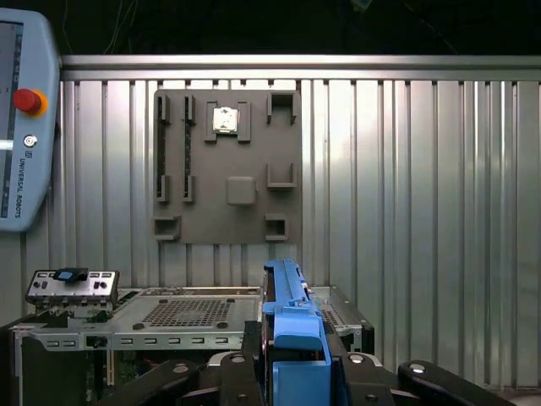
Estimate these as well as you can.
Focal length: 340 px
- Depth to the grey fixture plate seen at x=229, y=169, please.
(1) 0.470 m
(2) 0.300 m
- (1)
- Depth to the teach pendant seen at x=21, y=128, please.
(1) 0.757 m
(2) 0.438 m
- (2)
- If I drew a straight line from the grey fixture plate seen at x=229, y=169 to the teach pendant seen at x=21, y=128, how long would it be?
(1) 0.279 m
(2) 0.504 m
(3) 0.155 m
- (1)
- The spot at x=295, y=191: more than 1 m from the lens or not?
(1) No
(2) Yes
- (1)
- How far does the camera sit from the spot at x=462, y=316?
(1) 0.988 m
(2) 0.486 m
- (2)
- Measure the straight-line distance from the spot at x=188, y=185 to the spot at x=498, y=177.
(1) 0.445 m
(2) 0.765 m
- (1)
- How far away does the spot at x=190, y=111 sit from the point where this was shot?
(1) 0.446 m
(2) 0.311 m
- (1)
